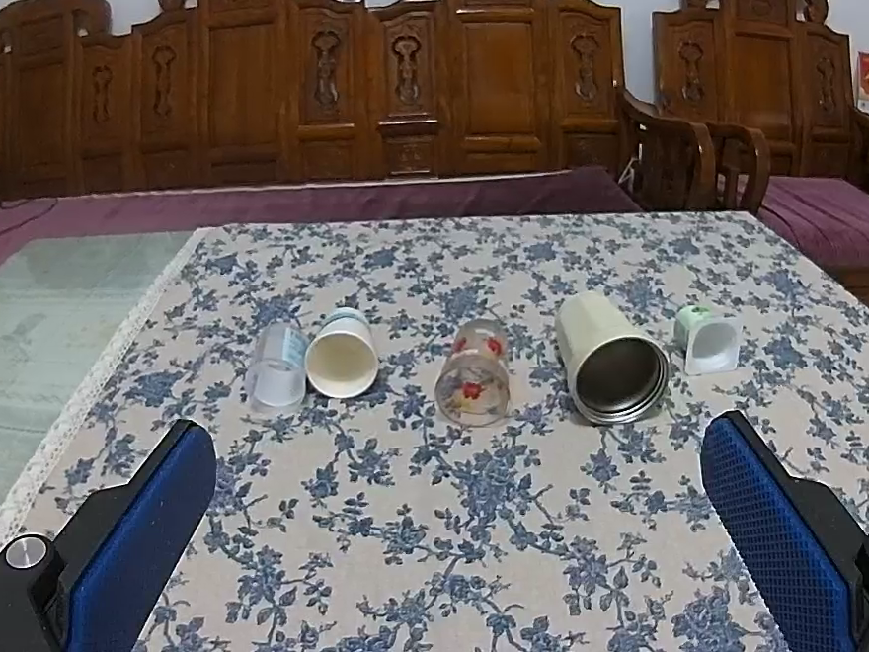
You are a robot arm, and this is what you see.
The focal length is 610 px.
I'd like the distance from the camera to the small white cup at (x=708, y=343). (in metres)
about 0.590 metres
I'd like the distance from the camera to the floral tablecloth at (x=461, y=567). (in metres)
about 0.387 metres
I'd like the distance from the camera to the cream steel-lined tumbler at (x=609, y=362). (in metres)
about 0.552 metres
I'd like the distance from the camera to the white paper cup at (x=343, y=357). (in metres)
about 0.564 metres
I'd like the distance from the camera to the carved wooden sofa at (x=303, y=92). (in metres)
about 1.584 metres
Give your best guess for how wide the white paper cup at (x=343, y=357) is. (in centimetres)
about 7.0 centimetres
